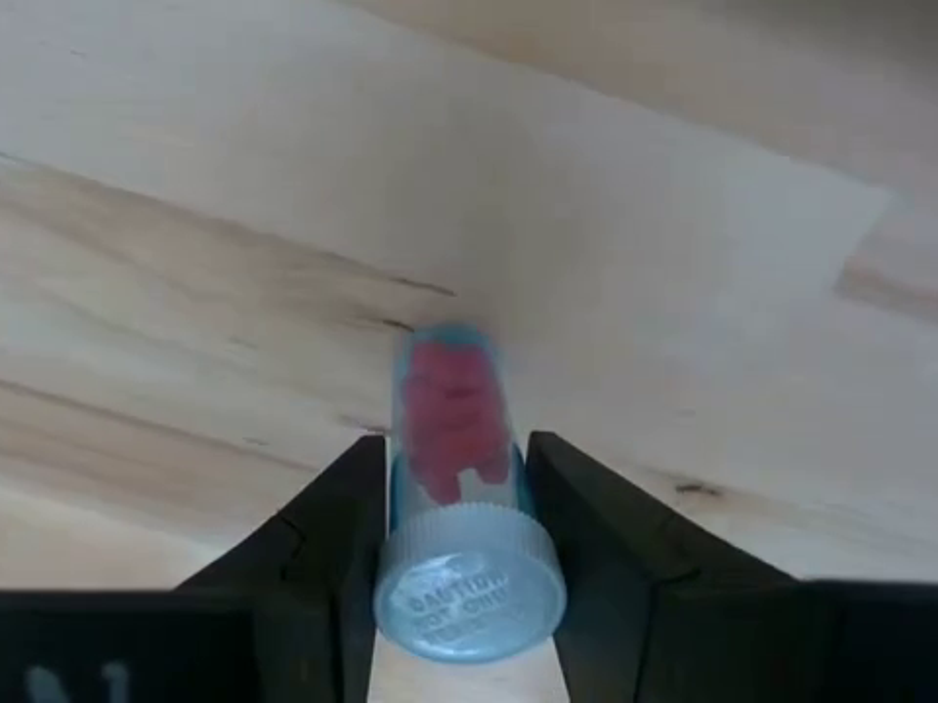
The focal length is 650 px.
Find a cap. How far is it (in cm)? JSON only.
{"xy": [471, 584], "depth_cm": 7.9}
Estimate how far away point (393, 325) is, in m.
0.15
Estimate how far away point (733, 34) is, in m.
0.12
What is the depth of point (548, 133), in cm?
12.5
